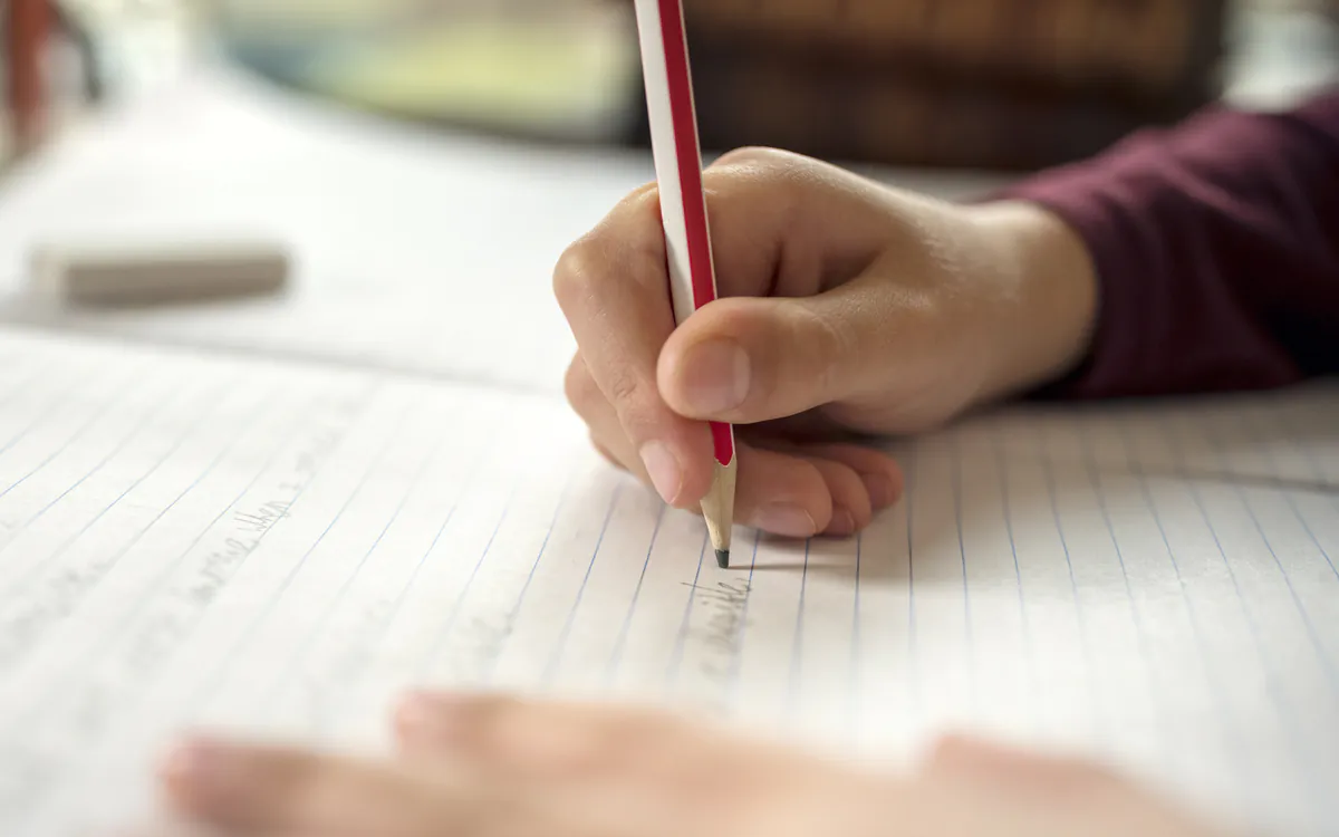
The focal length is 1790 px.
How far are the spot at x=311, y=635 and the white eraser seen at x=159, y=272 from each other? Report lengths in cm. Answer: 14.5cm
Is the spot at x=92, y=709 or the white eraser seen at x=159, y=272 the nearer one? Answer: the spot at x=92, y=709
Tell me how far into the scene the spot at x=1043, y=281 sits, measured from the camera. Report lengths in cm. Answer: 31.0cm
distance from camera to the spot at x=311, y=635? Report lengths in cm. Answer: 23.0cm
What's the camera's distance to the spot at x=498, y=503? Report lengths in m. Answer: 0.270m
